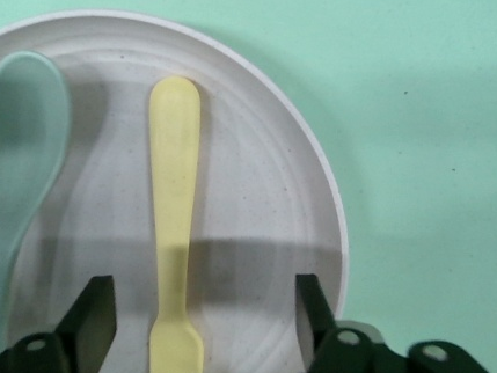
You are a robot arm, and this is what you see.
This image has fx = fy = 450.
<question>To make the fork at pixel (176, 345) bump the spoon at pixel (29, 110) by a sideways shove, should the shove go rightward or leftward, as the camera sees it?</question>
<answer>leftward</answer>
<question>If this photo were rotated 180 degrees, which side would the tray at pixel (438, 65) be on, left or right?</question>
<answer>left</answer>
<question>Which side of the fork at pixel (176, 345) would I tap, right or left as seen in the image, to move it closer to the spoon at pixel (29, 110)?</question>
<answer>right</answer>
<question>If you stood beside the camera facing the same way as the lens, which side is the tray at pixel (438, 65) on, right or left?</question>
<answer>right</answer>
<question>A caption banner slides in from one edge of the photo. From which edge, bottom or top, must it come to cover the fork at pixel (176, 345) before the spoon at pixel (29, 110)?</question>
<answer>bottom</answer>
